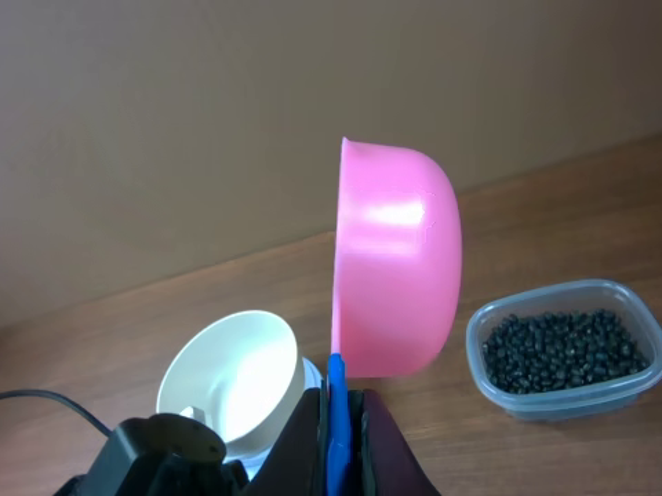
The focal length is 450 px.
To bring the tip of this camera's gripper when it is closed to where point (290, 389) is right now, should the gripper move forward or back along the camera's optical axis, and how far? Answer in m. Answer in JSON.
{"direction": "forward", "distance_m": 0.350}

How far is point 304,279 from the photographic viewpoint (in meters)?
0.707

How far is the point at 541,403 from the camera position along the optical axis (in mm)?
367

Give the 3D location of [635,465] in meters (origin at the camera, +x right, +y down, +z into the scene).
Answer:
(0.258, 0.184, 0.368)

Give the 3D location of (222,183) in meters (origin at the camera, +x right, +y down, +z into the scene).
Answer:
(-0.171, -0.102, 0.716)

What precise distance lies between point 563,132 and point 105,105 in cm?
65.7

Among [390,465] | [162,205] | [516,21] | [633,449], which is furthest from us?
[162,205]

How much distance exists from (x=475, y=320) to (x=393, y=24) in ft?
1.217

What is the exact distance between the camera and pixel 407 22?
54.8 cm

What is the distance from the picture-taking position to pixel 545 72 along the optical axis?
0.581 meters

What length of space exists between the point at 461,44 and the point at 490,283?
306 millimetres

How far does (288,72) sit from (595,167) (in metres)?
0.458

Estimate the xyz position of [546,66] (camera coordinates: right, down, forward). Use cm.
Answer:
(28.4, -23.8, 57.6)

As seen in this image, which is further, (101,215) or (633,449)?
(101,215)

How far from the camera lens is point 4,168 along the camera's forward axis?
71.0 centimetres

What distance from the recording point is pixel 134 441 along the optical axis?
26.2cm

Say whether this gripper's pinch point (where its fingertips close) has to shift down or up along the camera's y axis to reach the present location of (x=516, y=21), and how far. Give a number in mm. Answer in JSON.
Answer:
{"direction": "up", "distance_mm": 314}

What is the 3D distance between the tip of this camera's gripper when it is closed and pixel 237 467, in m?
0.310

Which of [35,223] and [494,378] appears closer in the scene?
[494,378]

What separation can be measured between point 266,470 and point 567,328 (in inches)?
17.03

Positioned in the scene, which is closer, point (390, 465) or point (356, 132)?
point (390, 465)

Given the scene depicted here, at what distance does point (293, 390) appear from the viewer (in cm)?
44.8

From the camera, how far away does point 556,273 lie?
534 millimetres

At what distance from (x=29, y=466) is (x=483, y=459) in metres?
0.626

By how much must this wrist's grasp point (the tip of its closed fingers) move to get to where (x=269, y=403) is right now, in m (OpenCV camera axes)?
(-0.072, 0.142, 0.417)

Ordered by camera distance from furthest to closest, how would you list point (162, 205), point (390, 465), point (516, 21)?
point (162, 205) → point (516, 21) → point (390, 465)

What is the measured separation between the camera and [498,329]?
0.449 m
